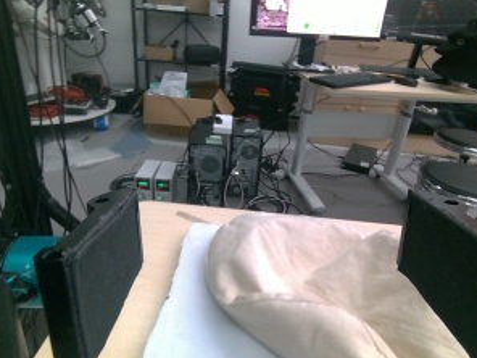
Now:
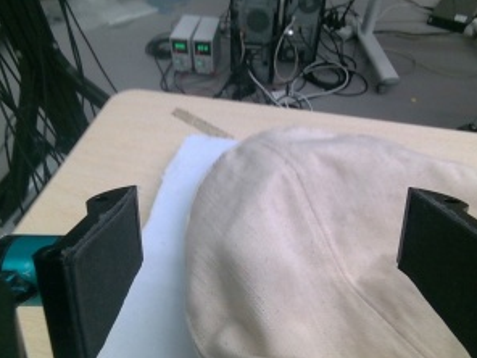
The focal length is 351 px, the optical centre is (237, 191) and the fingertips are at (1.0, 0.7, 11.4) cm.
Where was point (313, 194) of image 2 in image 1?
[275, 239]
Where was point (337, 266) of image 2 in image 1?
[291, 275]
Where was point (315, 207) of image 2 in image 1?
[276, 245]
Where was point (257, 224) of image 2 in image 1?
[250, 249]
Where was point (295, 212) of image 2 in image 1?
[267, 247]
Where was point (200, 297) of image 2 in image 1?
[224, 285]
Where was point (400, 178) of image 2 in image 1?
[317, 231]
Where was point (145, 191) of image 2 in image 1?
[169, 257]
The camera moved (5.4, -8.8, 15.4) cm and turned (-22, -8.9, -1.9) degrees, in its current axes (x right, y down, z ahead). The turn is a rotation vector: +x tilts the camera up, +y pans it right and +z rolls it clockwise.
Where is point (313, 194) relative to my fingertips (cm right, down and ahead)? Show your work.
Same point in image 1: (275, 239)
Lens distortion: small
Corrected for the turn = (275, 239) rotated by (22, 8.9, 1.9) degrees = (334, 104)
Parallax in y = 104 − 194 = -90 px
Pixels from centre = 104 − 191 = -87 px
Depth = (focal length × move down − pixels from centre × move ahead) / parallax = (351 × (-8.8) − (-87) × 15.4) / (-90) = (-3088.8 − (-1339.8)) / (-90) = -1749 / (-90) = 19.4 cm
Right of the camera = (x − centre x) × depth / focal length = (313 − 237) × 19.4 / 351 = 4.2 cm
Down from the camera = (y − centre y) × depth / focal length = (194 − 191) × 19.4 / 351 = 0.2 cm
From the fingertips = (right, down, depth) − fingertips = (4.2, 0.2, 19.4) − (1.0, 0.7, 11.4) = (3.2, -0.5, 8.0) cm
Would the fingertips close on that exact spot? no
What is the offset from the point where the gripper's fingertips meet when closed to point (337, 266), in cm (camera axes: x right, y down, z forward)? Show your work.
Same point in image 1: (291, 275)
Lens distortion: small
Corrected for the turn = (291, 275) rotated by (22, 8.9, 1.9) degrees = (347, 141)
Parallax in y = 141 − 266 = -125 px
Pixels from centre = 141 − 191 = -50 px
Depth = (focal length × move down − pixels from centre × move ahead) / parallax = (351 × (-8.8) − (-50) × 15.4) / (-125) = (-3088.8 − (-770)) / (-125) = -2318.8 / (-125) = 18.6 cm
Right of the camera = (x − centre x) × depth / focal length = (337 − 237) × 18.6 / 351 = 5.3 cm
Down from the camera = (y − centre y) × depth / focal length = (266 − 191) × 18.6 / 351 = 4.0 cm
From the fingertips = (right, down, depth) − fingertips = (5.3, 4.0, 18.6) − (1.0, 0.7, 11.4) = (4.3, 3.3, 7.2) cm
Would the fingertips close on that exact spot? no
